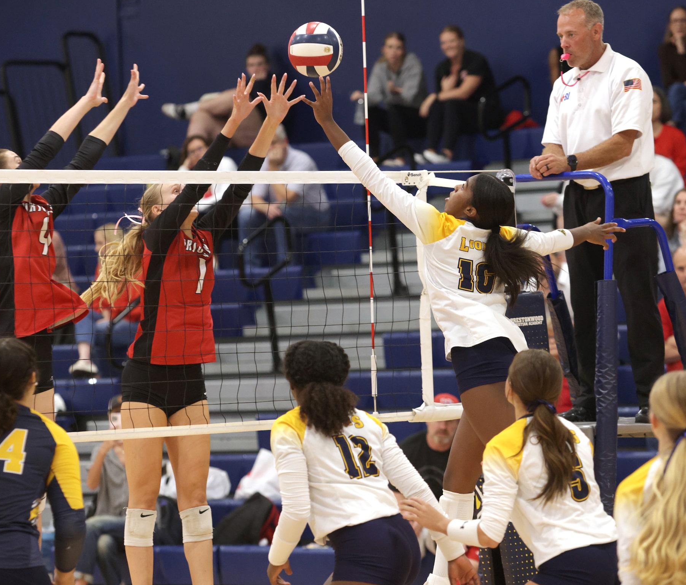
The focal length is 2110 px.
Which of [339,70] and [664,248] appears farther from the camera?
[339,70]

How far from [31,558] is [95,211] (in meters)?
16.5

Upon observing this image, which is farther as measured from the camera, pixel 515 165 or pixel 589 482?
pixel 515 165

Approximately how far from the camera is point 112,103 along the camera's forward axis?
967 inches

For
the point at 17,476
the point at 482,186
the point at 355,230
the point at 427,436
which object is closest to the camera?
the point at 17,476

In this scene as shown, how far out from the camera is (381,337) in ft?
60.8

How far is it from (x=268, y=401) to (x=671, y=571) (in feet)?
37.6

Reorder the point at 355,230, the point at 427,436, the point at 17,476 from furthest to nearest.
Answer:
the point at 355,230, the point at 427,436, the point at 17,476

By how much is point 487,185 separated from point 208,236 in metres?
1.63

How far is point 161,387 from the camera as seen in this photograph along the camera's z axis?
9587 millimetres

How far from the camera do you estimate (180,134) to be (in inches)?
983

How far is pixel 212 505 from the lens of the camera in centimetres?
1613

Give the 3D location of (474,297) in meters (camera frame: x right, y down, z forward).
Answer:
(0.56, 0.02, 8.92)

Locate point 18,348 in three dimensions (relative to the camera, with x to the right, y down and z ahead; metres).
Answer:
(-1.10, 0.19, 7.17)

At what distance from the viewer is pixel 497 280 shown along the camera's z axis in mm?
8985

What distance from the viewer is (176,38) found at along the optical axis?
2481cm

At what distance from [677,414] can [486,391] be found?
2.53m

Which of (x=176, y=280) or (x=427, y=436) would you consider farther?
(x=427, y=436)

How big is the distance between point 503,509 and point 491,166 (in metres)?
13.5

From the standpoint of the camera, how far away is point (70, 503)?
7129 millimetres

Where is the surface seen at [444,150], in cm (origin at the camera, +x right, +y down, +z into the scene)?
(99, -137, 2050)

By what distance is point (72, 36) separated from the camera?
2489cm

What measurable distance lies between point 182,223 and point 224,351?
9.94 metres
